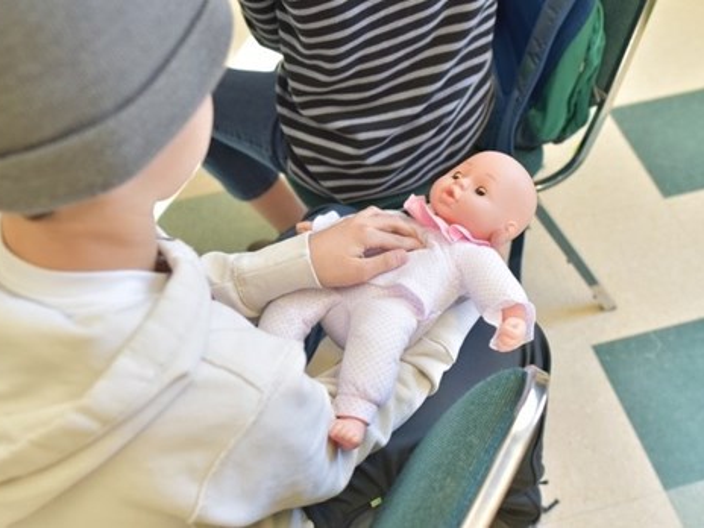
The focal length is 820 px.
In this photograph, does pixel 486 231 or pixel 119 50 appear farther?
pixel 486 231

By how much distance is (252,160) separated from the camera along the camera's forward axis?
1.45 m

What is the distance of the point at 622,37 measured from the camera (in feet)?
3.73

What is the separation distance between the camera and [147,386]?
1.95 feet

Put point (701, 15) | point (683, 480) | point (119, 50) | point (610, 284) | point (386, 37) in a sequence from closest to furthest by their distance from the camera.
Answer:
point (119, 50) → point (386, 37) → point (683, 480) → point (610, 284) → point (701, 15)

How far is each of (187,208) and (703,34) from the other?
1.40 metres

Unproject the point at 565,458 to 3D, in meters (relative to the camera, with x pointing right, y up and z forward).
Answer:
(0.39, -0.35, 1.47)

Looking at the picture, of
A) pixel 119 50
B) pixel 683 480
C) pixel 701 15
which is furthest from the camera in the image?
pixel 701 15

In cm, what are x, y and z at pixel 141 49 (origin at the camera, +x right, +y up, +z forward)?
(-13, 14, 53)

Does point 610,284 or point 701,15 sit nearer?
point 610,284

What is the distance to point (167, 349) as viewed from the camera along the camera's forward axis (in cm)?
60

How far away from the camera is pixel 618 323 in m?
1.62

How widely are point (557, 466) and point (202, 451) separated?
38.5 inches

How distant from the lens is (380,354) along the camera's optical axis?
0.89 meters

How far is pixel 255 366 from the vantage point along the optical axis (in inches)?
25.5

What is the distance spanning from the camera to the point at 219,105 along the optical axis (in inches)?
50.4

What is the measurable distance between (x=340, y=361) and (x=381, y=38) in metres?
0.41

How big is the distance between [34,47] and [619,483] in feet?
4.11

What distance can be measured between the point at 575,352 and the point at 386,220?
73 centimetres

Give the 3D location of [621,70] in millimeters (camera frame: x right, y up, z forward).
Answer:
(388, 278, 1166)

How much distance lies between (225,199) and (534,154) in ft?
2.89

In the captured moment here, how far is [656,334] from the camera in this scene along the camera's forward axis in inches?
62.7

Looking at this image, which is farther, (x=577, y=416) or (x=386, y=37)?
(x=577, y=416)
